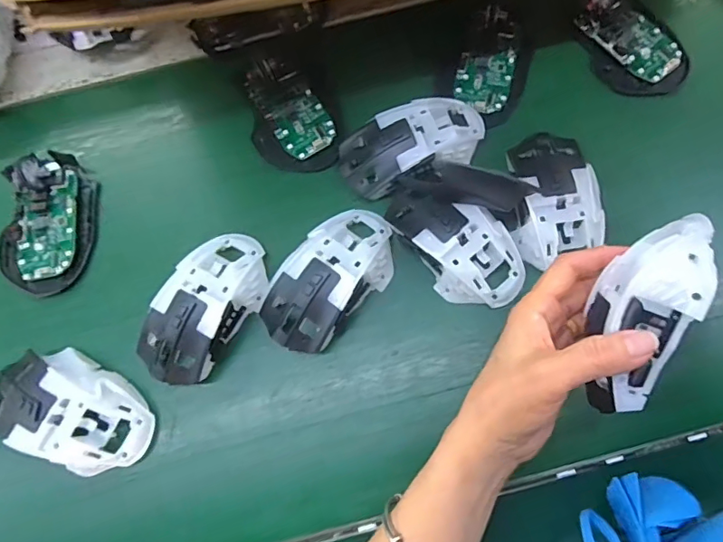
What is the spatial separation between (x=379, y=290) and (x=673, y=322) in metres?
0.20

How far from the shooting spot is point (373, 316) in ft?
1.25

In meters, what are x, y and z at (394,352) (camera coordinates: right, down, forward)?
(0.026, 0.059, 0.368)

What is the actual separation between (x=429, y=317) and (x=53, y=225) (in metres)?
0.30

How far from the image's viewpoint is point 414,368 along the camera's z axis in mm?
361

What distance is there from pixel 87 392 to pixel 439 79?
35.2 centimetres

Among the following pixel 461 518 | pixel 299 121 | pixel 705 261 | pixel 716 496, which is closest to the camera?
pixel 705 261

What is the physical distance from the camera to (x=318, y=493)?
1.194 ft

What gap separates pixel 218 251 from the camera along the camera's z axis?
0.40 metres

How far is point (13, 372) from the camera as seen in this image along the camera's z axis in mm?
389

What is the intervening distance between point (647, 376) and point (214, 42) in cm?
42.3

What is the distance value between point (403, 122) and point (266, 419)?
9.43 inches

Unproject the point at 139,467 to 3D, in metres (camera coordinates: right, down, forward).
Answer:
(-0.155, 0.139, 0.378)

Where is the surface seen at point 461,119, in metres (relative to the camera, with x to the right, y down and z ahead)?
(0.080, -0.120, 0.394)

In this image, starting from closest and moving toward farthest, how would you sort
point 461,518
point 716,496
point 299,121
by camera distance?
1. point 461,518
2. point 716,496
3. point 299,121

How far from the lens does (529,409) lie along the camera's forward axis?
24.5 cm

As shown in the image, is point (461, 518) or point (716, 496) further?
point (716, 496)

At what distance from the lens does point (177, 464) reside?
37.9 cm

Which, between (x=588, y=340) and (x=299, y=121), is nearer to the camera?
(x=588, y=340)

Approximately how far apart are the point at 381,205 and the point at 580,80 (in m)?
0.20

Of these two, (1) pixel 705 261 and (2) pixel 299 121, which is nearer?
(1) pixel 705 261

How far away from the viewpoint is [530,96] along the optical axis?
0.42 metres

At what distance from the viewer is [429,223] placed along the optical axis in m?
0.35
